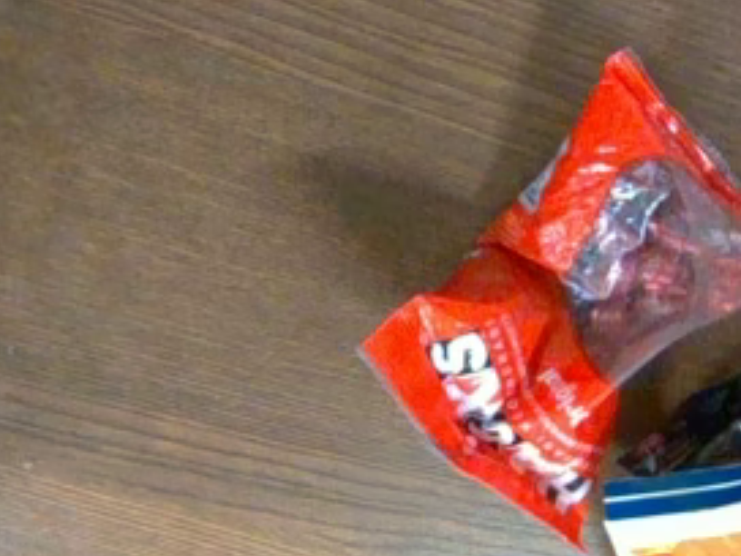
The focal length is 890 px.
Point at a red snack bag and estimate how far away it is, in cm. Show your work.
Pixel: (638, 246)
Edge pixels: (455, 462), (717, 159)
Span in the image = √((717 − 455)² + (462 − 159)²) = 401 px
Real span ≈ 13.9 cm
Distance from the camera = focal length × real span / span in the image = 890 × 13.9 / 401 = 30.9 cm
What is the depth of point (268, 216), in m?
0.338
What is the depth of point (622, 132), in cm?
30.2
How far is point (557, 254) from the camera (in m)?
0.315
